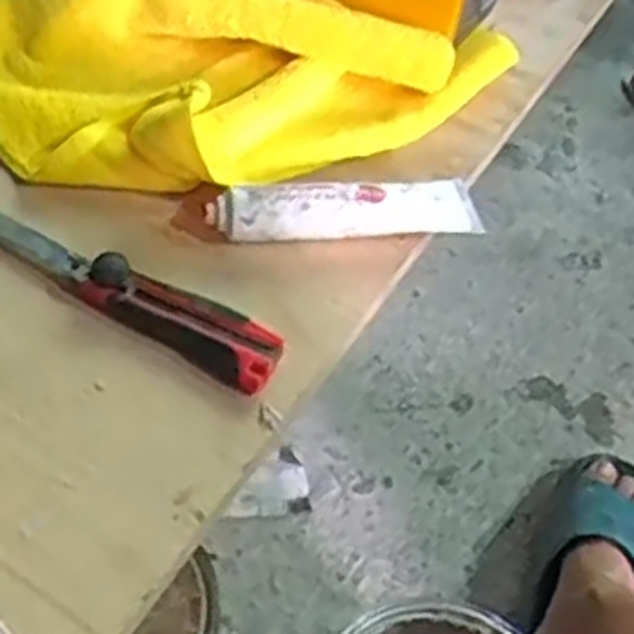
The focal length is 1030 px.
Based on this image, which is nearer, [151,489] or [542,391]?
[151,489]

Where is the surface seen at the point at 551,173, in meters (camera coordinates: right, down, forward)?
(0.304, -0.187, 1.356)

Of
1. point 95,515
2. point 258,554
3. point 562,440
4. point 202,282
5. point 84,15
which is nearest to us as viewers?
point 95,515

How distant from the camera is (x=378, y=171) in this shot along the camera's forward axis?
72.3 cm

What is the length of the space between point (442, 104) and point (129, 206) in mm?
238

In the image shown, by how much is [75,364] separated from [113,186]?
140 millimetres

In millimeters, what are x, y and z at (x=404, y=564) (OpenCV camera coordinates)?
(78, 224, 965)

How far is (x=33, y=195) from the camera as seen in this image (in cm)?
65.3

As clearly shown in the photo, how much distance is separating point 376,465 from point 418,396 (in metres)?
0.102

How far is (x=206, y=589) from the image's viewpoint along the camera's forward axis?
27.71 inches

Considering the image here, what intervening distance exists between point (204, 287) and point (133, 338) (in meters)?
0.062

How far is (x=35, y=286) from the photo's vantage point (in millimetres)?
599

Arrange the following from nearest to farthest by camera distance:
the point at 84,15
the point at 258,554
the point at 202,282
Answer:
the point at 202,282
the point at 84,15
the point at 258,554

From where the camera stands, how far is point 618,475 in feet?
3.252

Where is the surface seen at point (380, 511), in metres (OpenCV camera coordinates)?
(0.059, 0.183, 0.996)

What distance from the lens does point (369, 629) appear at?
702 mm

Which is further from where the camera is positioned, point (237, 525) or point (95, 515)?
point (237, 525)

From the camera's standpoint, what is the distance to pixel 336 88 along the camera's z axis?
2.367 feet

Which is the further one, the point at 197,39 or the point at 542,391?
the point at 542,391

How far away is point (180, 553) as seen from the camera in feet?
1.672

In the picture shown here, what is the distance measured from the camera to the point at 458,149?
0.717m

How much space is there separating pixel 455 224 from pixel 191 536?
0.274 meters

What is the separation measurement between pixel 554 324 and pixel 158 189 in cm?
62.8
